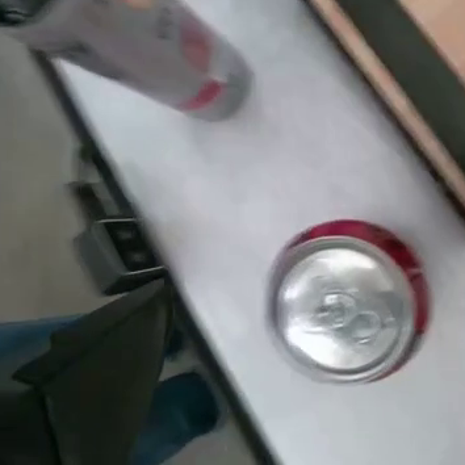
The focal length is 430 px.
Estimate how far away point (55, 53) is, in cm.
17.9
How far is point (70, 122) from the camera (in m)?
0.354
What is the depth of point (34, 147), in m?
1.406
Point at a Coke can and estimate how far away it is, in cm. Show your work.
Pixel: (350, 296)
Edge pixels: (349, 221), (349, 381)
Size in pixels = 381 - 221 = 160 px
Real size: about 6.0 cm
Distance = focal length * real size / size in pixels = 430 * 6.0 / 160 = 16.1 cm
